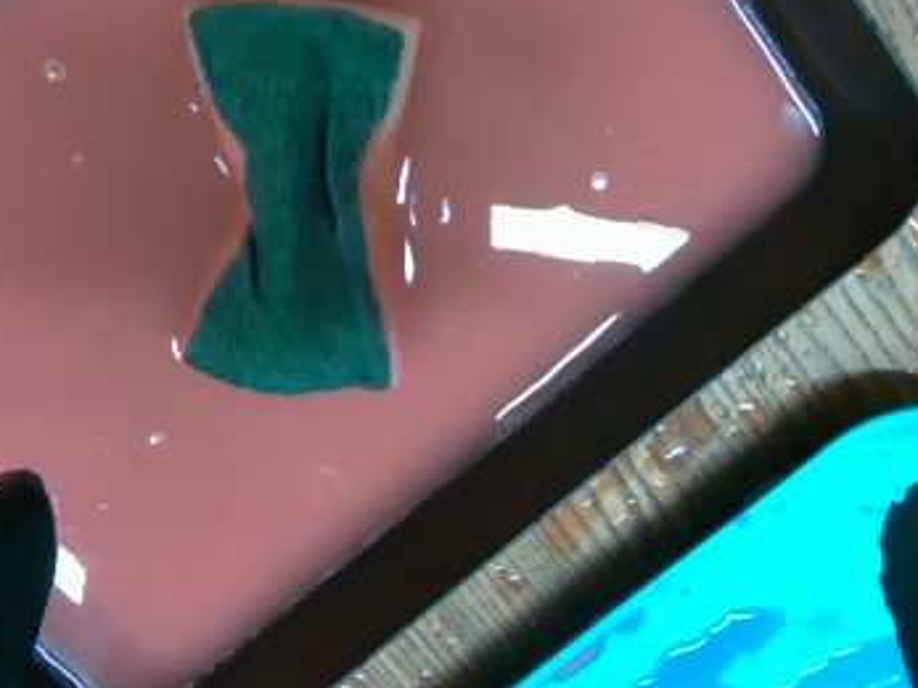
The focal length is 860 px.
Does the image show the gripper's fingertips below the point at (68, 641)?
No.

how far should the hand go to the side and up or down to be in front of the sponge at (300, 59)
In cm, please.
Jog 3.6 centimeters left and 2.1 centimeters up.

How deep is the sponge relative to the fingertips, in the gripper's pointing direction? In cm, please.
That'd be 11.0 centimeters.

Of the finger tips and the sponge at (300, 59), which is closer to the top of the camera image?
The sponge at (300, 59) is closer to the top edge than the finger tips.

